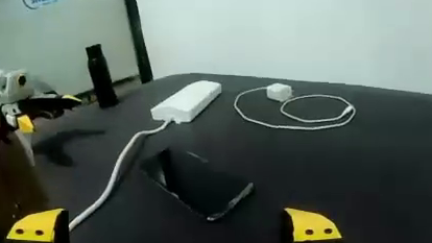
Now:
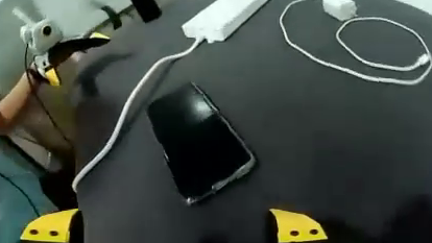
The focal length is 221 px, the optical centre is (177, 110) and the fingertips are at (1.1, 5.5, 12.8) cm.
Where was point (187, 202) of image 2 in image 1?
[207, 220]
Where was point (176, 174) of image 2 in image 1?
[190, 203]
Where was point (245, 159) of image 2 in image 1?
[245, 184]
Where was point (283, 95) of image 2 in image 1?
[252, 149]
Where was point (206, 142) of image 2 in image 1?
[207, 179]
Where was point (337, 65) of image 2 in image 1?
[285, 125]
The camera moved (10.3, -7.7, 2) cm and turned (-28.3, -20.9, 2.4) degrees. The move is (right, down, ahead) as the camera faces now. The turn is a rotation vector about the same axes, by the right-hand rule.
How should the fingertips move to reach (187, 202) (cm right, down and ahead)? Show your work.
Same point in image 1: (207, 220)
Lens distortion: noticeable, but triangulation still works here
With the camera's turn undone = (207, 220) rotated by (28.3, 20.9, -2.4) degrees = (293, 104)
Parallax in x = 293 - 187 = 106 px
Pixels from centre = 293 - 177 = 116 px
Depth = (focal length · move right - pixels from centre · move ahead) / parallax = (221 · 10.3 - 116 · 2) / 106 = (2276.3 - 232) / 106 = 2044.3 / 106 = 19.3 cm
Right of the camera ≈ 0.9 cm
Down from the camera ≈ 8.7 cm
Offset = (right, down, depth) - fingertips = (0.9, 8.7, 19.3) - (1.1, 5.5, 12.8) = (-0.2, 3.2, 6.5) cm
Would the fingertips close on that exact spot? no
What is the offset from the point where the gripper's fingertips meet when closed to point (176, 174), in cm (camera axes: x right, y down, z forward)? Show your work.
Same point in image 1: (190, 203)
Lens distortion: small
With the camera's turn undone = (190, 203) rotated by (28.3, 20.9, -2.4) degrees = (275, 88)
Parallax in x = 275 - 176 = 99 px
Pixels from centre = 275 - 177 = 98 px
Depth = (focal length · move right - pixels from centre · move ahead) / parallax = (221 · 10.3 - 98 · 2) / 99 = (2276.3 - 196) / 99 = 2080.3 / 99 = 21.0 cm
Right of the camera ≈ -0.1 cm
Down from the camera ≈ 6.3 cm
Offset = (right, down, depth) - fingertips = (-0.1, 6.3, 21.0) - (1.1, 5.5, 12.8) = (-1.2, 0.8, 8.2) cm
Would the fingertips close on that exact spot? no
